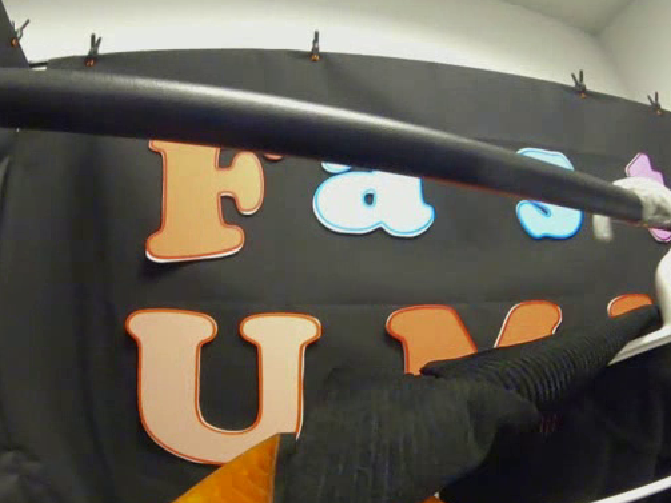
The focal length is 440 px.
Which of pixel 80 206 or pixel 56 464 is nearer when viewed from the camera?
pixel 56 464

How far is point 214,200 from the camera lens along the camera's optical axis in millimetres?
818

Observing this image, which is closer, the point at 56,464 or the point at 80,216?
the point at 56,464

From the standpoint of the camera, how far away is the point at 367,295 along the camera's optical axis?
777 millimetres

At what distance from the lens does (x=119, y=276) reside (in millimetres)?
748

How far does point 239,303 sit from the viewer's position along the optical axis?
2.459 feet

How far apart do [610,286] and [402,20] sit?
146.5 centimetres

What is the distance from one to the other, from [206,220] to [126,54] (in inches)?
25.49

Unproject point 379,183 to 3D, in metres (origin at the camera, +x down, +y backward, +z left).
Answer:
(-0.163, -0.889, -0.094)

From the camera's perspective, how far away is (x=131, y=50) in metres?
0.963

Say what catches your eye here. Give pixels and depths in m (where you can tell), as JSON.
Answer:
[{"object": "black rail", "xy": [174, 115], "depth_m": 0.100}, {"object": "black ribbed garment", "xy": [388, 442]}]

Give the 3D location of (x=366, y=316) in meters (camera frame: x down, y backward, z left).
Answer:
(0.134, -0.761, -0.056)

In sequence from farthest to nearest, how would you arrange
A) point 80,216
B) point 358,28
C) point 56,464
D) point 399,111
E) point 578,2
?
point 578,2 > point 358,28 > point 399,111 > point 80,216 > point 56,464

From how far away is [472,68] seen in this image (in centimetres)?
106.9

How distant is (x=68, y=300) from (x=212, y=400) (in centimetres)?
36.3

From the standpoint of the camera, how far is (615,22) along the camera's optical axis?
5.929 feet

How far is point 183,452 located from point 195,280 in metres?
0.371

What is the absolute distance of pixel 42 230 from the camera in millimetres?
737
